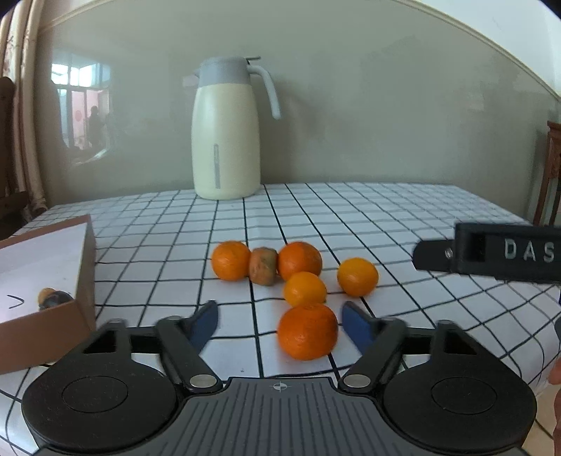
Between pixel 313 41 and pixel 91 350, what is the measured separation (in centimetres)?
66.2

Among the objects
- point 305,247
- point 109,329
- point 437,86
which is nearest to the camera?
point 109,329

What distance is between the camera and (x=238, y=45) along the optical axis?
460mm

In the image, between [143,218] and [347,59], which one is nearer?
[143,218]

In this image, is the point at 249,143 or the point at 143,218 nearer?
the point at 143,218

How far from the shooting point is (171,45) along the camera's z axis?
17.02 inches

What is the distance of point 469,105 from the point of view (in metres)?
0.57

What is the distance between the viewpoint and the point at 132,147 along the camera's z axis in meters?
0.52

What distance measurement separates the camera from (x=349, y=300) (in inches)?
8.58

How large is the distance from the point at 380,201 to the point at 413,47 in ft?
1.56

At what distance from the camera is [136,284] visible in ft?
0.76

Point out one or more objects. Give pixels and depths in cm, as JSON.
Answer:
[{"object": "tall cream jug", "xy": [226, 137], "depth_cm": 42.1}, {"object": "tablecloth", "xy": [386, 225], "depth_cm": 37.3}, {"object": "shallow cardboard box", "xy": [82, 267], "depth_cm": 18.0}]

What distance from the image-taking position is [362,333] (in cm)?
10.2

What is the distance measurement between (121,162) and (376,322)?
64.0cm

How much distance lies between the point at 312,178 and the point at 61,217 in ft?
1.92

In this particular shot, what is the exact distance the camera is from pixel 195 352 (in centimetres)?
7.3

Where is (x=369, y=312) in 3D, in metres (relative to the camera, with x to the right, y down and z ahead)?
(0.073, 0.058, 0.203)

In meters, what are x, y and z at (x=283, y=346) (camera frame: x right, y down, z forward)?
(0.002, 0.065, 0.156)
